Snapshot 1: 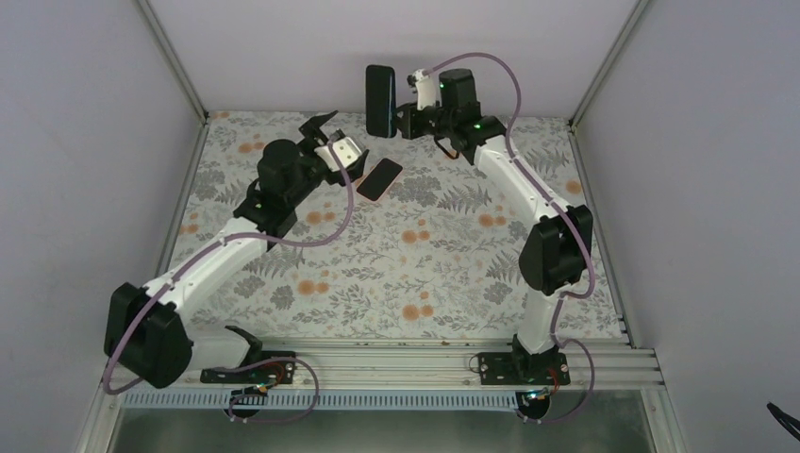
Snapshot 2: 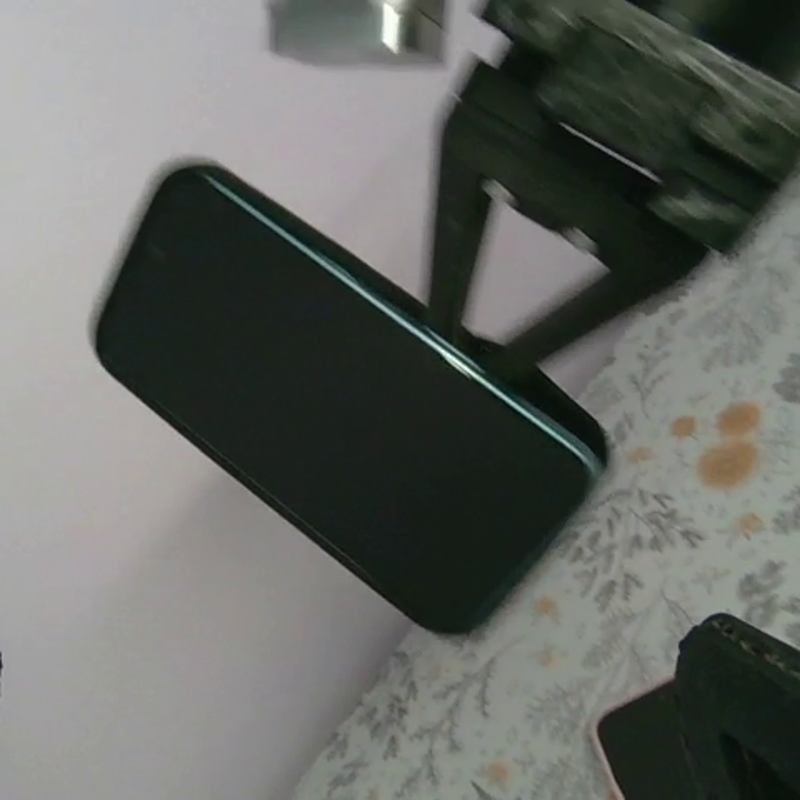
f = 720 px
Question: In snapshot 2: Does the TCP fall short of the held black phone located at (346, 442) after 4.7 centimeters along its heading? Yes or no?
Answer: Yes

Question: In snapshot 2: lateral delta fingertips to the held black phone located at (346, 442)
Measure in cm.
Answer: 0.4 right

